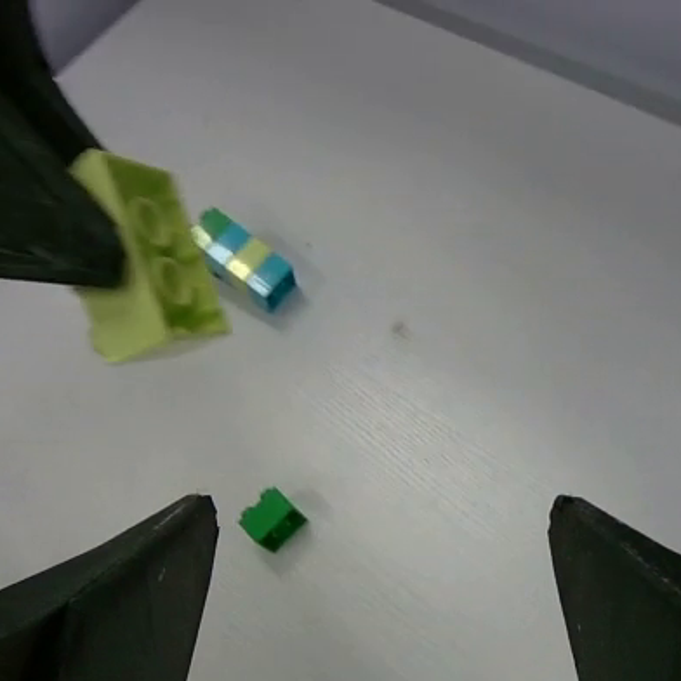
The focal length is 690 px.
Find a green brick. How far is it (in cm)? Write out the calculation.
Position in the image: (271, 522)
Edges: (252, 539), (289, 502)
Apparent span = sqrt((289 - 252)**2 + (539 - 502)**2) = 52 px
True span ~ 3.1 cm
Depth = focal length * true span / apparent span = 690 * 3.1 / 52 = 41.1 cm
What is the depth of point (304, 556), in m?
0.429
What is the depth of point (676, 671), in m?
0.084
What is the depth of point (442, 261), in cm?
49.9
